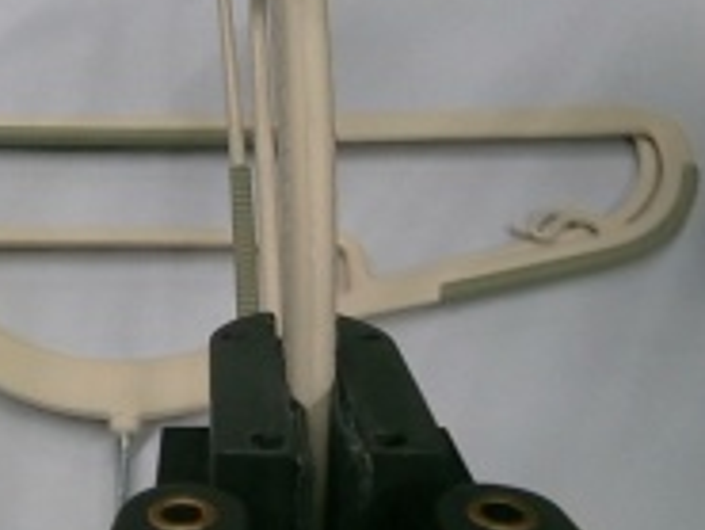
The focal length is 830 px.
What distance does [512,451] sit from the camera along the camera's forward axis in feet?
0.836

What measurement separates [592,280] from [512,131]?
0.072 meters

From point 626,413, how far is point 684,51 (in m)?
0.193

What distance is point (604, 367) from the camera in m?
0.280

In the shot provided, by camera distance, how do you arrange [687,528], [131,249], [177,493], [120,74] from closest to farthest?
1. [177,493]
2. [687,528]
3. [131,249]
4. [120,74]

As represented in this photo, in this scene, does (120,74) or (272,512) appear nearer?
(272,512)

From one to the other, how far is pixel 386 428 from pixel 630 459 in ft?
0.653

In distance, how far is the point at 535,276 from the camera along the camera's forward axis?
299mm

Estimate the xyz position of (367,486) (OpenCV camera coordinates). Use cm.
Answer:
(0.1, 2.1, 7.9)

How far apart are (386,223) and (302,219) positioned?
218 millimetres

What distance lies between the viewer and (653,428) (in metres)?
0.269

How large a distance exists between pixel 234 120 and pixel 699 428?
0.187 m

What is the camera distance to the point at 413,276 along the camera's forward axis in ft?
0.945

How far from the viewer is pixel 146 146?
0.306m

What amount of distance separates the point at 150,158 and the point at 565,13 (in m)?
0.205

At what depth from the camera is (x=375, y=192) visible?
31.3 cm

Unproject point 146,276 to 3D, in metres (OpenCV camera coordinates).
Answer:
(-0.069, 0.004, 0.270)

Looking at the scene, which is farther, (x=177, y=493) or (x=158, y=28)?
(x=158, y=28)

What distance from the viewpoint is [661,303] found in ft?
0.992

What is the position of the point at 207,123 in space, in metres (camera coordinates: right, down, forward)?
(-0.055, -0.053, 0.312)

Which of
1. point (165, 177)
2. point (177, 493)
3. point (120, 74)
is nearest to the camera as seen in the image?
point (177, 493)

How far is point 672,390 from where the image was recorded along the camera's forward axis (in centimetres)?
27.9

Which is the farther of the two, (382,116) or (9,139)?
(382,116)
